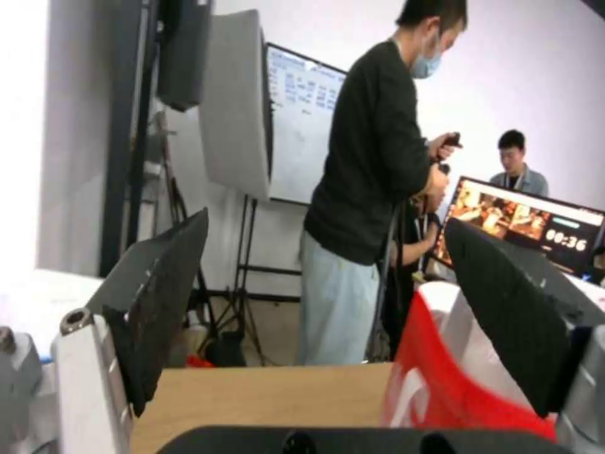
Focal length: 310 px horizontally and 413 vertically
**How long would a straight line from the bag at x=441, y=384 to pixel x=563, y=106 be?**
About 4568mm

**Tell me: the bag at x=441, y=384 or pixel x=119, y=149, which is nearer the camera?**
The bag at x=441, y=384

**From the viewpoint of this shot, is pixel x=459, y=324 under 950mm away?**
Yes

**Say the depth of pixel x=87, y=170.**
About 699mm

